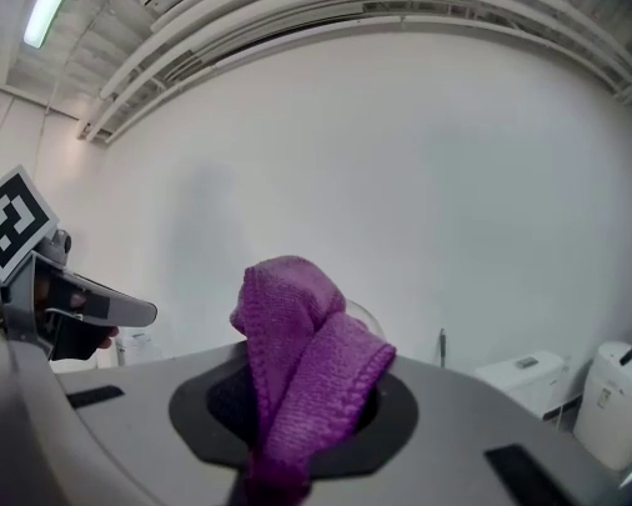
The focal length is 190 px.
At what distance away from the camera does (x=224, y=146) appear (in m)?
1.013

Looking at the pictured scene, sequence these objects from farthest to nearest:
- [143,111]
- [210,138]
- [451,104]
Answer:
[143,111], [210,138], [451,104]

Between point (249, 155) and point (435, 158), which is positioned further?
point (249, 155)

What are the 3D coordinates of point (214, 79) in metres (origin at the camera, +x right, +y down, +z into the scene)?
(-0.803, -1.429, 1.064)

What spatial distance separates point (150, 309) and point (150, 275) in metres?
1.451

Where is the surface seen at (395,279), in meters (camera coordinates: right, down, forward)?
(0.350, 0.117, 0.810)

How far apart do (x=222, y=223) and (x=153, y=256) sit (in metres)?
0.723

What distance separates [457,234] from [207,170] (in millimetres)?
1431

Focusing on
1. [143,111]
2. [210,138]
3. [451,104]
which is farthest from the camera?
[143,111]

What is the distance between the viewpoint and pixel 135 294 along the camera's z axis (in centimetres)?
116.6

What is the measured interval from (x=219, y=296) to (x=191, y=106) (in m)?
1.526

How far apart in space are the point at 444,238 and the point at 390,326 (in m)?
0.459

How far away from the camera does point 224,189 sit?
100.2 cm

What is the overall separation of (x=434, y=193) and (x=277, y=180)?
764mm

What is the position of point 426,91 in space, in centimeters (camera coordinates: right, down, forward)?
(63.1, -86.8, 77.0)

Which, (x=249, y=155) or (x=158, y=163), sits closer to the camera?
(x=249, y=155)

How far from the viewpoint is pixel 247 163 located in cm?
97.3

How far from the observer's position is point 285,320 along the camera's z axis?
0.288 feet

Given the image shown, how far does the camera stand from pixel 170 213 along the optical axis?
1.097m

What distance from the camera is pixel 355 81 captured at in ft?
2.786

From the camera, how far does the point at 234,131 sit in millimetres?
1000

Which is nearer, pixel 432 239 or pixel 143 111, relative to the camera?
pixel 432 239

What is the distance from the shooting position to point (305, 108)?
2.974 feet
